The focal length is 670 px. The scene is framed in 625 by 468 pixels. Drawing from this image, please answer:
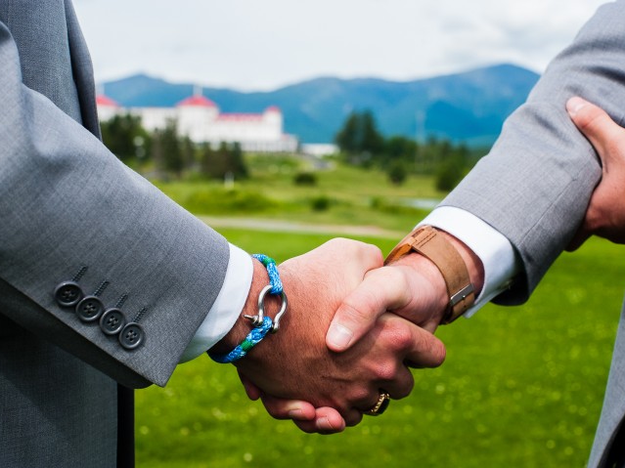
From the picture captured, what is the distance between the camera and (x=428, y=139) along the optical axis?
260 ft

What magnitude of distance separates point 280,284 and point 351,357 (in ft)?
1.21

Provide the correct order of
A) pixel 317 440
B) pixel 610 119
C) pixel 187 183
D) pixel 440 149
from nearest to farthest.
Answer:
1. pixel 610 119
2. pixel 317 440
3. pixel 187 183
4. pixel 440 149

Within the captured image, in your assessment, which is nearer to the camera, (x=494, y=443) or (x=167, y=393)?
(x=494, y=443)

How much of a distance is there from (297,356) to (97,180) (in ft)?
2.87

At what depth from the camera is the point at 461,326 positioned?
11551mm

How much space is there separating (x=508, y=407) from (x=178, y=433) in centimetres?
354

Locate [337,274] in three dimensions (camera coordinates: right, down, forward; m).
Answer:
(0.08, 0.13, 2.23)

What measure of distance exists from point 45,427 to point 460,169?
6034 cm

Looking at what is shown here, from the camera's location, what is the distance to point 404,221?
35.3 metres

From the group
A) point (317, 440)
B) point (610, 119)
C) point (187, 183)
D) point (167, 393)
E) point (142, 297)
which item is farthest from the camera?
point (187, 183)

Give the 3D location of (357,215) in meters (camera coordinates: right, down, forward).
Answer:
(2.52, -1.04, 37.70)

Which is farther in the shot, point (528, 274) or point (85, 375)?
point (528, 274)

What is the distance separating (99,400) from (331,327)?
681 mm

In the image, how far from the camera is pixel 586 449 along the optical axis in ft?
20.3

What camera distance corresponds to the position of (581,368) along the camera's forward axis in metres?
8.98

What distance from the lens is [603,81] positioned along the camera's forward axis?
2293 mm

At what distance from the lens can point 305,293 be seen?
2069 mm

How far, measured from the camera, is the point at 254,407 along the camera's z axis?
24.5 ft

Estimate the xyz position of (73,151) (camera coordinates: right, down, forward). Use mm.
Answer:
(-493, -170, 1406)

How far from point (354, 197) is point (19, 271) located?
167ft

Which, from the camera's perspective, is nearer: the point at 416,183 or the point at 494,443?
the point at 494,443

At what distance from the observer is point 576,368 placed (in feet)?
29.6
